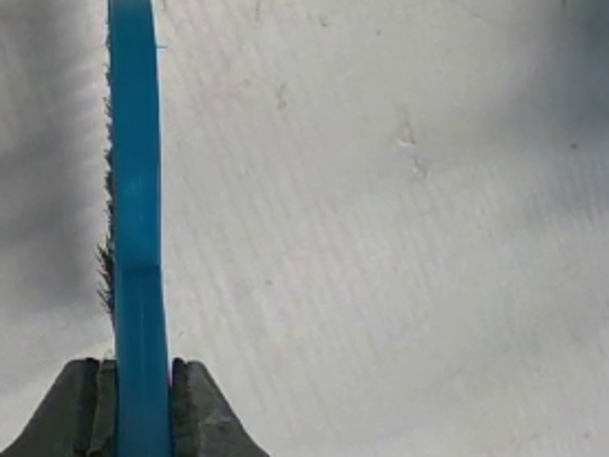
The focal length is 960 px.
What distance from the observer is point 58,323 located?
0.269 m

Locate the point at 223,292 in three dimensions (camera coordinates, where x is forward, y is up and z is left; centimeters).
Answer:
(28.8, -1.9, 2.3)

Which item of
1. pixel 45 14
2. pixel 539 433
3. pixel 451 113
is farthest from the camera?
pixel 539 433

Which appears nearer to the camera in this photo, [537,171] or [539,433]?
[537,171]

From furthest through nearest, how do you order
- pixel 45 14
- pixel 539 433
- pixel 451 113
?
pixel 539 433 → pixel 451 113 → pixel 45 14

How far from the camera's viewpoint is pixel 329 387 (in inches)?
12.18

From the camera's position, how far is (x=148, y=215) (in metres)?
0.136

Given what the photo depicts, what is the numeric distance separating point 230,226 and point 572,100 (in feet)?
0.391

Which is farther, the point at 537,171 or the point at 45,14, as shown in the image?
the point at 537,171

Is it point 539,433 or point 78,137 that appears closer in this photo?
point 78,137

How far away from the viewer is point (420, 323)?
1.041 feet

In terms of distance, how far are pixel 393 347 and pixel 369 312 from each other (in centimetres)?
1.6

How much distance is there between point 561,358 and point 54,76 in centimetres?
19.8

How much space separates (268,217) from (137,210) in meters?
0.153

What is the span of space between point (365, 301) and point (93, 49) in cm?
11.5

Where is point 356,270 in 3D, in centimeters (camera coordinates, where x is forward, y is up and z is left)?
(30.4, -1.3, -1.7)

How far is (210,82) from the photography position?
0.273 m

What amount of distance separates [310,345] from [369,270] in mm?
30

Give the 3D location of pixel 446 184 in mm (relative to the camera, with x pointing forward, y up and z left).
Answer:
(310, 14, -45)

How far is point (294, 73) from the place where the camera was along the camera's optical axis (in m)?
0.282

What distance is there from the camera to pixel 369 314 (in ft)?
1.016

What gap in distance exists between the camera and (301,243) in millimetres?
295

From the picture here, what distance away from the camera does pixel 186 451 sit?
0.346ft
